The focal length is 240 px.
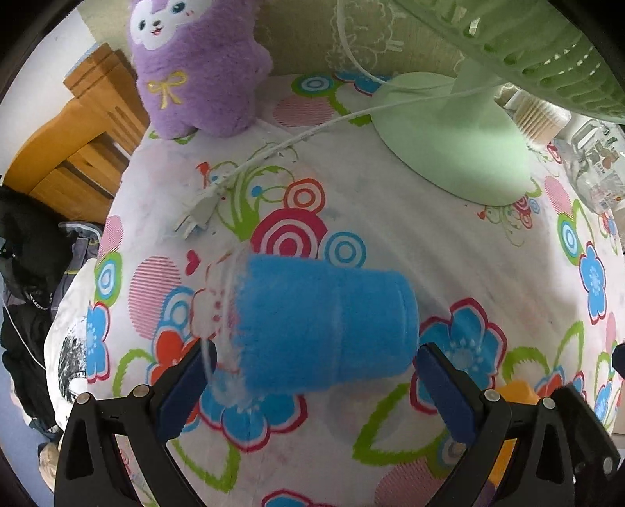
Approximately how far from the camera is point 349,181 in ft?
0.537

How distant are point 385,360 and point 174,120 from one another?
0.244 meters

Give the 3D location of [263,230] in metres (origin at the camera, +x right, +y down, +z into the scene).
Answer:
(-0.035, -0.028, 0.159)

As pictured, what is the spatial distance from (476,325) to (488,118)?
19.2cm

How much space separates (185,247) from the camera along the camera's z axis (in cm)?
16.1

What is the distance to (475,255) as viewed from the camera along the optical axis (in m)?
0.143

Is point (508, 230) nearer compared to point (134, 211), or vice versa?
point (508, 230)

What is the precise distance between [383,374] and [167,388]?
87 mm

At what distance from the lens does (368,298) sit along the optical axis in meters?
0.091

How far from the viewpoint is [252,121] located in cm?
18.6

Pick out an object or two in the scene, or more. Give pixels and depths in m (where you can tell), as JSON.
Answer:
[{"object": "purple plush toy", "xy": [195, 70]}, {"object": "blue cup", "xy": [324, 324], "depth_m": 0.081}, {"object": "green desk fan", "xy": [449, 133], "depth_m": 0.146}]

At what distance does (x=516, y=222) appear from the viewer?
0.146 meters

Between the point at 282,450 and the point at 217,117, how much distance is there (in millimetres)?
260

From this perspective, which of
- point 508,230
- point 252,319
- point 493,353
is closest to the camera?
point 252,319

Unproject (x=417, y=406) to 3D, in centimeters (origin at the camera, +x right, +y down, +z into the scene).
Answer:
(6.4, 8.5, 12.3)

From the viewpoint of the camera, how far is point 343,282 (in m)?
0.093

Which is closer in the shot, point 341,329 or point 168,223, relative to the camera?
point 341,329

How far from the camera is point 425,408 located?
12.2 centimetres
